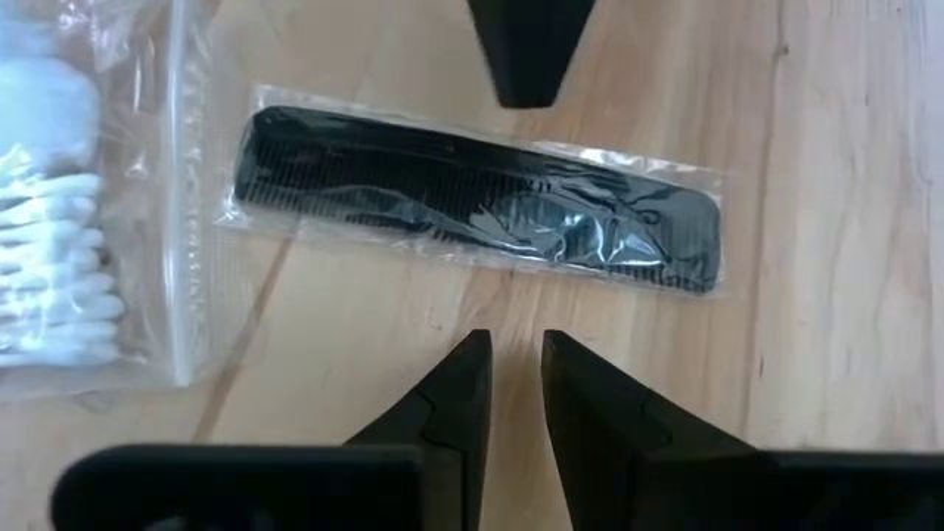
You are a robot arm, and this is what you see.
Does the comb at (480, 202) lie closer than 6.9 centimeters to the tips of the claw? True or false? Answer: true
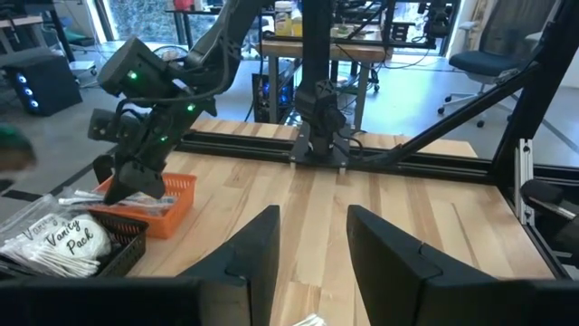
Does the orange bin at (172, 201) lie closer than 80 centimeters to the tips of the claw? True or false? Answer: true
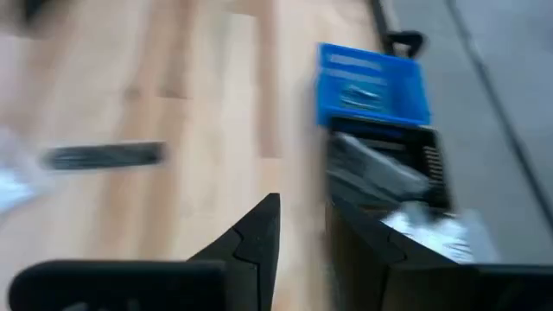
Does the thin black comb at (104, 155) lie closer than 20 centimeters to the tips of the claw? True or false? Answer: false
